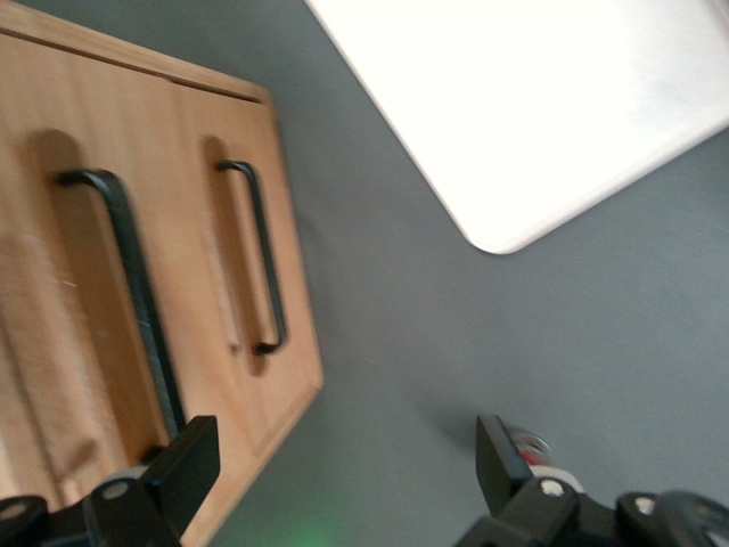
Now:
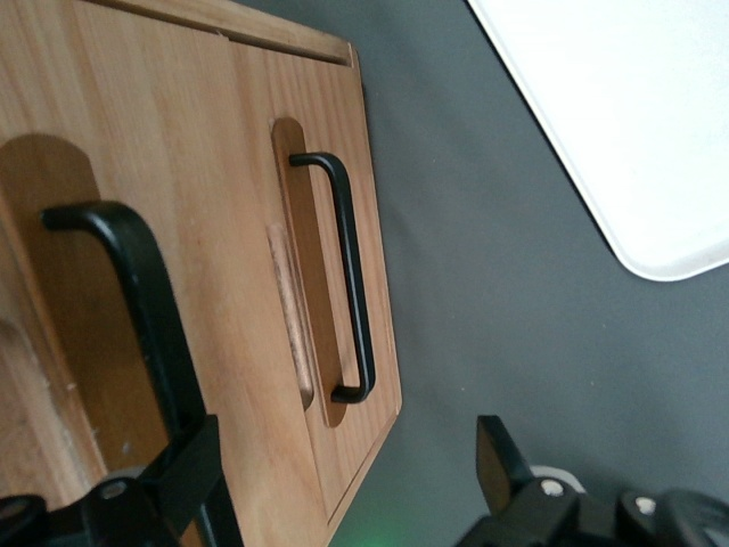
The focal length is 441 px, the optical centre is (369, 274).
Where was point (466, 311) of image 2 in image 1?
[367, 293]
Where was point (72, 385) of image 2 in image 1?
[74, 285]
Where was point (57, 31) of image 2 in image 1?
[65, 72]
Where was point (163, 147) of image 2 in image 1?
[126, 147]
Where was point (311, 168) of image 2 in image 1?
[232, 172]
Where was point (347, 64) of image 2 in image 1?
[263, 103]
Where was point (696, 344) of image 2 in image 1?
[530, 301]
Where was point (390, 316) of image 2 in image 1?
[307, 303]
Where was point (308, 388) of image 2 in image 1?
[236, 343]
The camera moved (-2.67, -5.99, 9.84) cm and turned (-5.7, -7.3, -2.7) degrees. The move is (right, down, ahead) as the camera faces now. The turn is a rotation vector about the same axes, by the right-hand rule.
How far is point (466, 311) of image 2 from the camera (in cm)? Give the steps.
Match in image 1: (367, 293)
Lens distortion: small
Corrected for the turn = (367, 293) rotated by (5.7, 7.3, 2.7) degrees = (424, 250)
Parallax in y = 250 - 311 = -61 px
Pixels from centre = 250 - 274 = -24 px
Depth = (focal length * move down - pixels from centre * move ahead) / parallax = (441 * (-5.99) - (-24) * 9.84) / (-61) = (-2641.59 - (-236.16)) / (-61) = -2405.43 / (-61) = 39.4 cm
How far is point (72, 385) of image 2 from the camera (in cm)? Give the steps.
Match in image 1: (74, 285)
Lens distortion: small
Corrected for the turn = (74, 285) rotated by (5.7, 7.3, 2.7) degrees = (149, 230)
Parallax in y = 230 - 385 = -155 px
Pixels from centre = 230 - 274 = -44 px
Depth = (focal length * move down - pixels from centre * move ahead) / parallax = (441 * (-5.99) - (-44) * 9.84) / (-155) = (-2641.59 - (-432.96)) / (-155) = -2208.63 / (-155) = 14.2 cm
